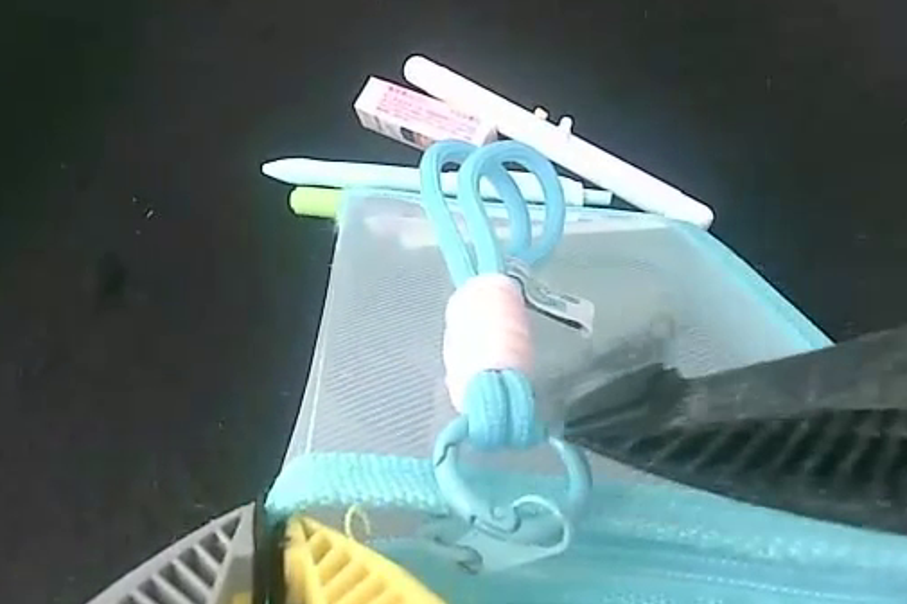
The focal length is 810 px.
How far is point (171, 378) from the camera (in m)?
0.360
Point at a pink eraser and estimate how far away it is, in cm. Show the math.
Pixel: (405, 114)
Edge pixels: (414, 147), (433, 100)
Size in pixels = √((433 − 414)² + (147 − 100)²) = 51 px
Actual size ≈ 2.1 cm
Depth = focal length × actual size ÷ size in pixels = 810 × 2.1 ÷ 51 = 33.4 cm
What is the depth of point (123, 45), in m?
0.421
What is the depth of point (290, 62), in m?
0.388
